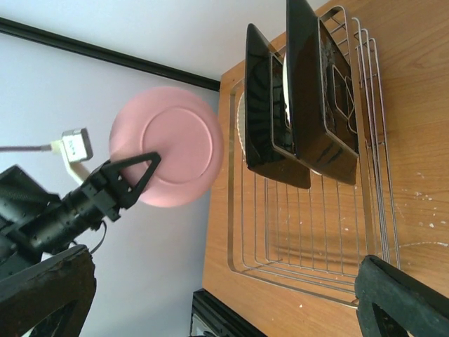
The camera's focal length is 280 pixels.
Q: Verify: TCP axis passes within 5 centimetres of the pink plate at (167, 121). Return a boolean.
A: False
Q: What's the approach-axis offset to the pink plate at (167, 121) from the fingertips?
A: 0.330 metres.
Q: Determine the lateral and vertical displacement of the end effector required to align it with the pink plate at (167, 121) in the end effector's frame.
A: 0.092 metres to the left, 0.058 metres down.
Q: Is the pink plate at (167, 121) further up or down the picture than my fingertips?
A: Up.
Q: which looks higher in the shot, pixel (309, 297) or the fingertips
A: The fingertips.
